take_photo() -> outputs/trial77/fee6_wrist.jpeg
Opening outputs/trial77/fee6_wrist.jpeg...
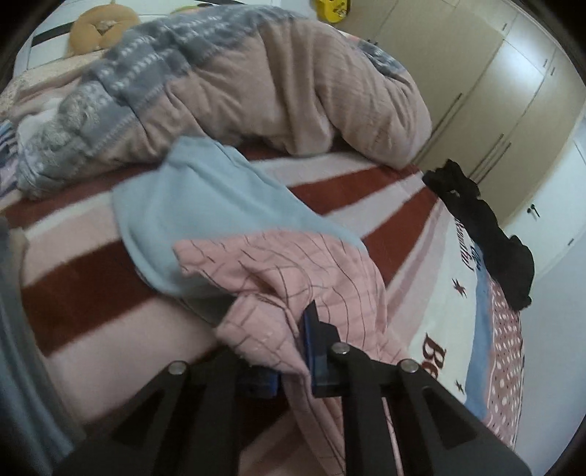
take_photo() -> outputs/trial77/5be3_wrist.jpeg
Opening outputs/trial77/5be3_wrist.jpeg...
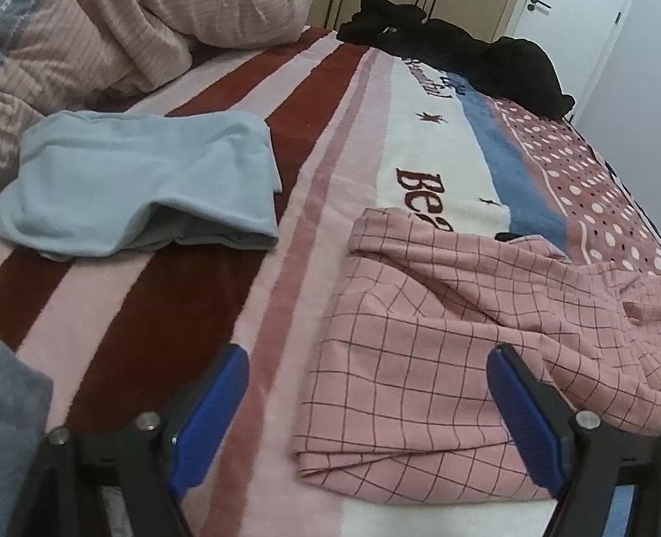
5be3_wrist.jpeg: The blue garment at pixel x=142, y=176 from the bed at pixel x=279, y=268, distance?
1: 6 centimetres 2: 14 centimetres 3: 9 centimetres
2
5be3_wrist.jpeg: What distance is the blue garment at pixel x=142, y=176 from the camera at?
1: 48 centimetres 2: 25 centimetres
2
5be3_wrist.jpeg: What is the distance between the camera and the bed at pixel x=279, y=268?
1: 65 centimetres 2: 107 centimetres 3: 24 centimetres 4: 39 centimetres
3
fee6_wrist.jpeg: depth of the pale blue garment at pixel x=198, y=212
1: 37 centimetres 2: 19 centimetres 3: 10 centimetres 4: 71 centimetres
2
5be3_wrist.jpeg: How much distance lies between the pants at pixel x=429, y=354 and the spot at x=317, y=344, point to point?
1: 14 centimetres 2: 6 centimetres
2
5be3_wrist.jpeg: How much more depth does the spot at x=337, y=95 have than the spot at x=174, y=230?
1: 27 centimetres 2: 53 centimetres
1
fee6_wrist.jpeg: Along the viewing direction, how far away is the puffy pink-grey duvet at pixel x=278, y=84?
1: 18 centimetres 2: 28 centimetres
2
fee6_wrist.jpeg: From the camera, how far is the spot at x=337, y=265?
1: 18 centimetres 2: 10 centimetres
1
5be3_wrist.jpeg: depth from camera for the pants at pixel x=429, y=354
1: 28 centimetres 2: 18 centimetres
2
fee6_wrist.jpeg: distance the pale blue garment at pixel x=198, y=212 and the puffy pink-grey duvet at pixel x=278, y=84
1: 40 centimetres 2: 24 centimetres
2
